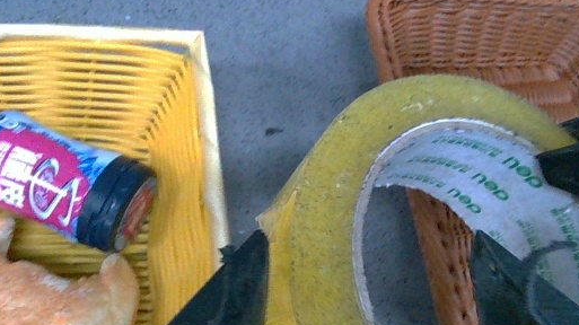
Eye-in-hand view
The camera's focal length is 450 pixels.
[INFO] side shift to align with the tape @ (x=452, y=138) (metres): right: 0.03
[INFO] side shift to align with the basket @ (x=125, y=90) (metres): left: 0.12
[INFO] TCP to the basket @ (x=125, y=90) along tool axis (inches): 6
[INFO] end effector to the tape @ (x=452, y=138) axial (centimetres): 5
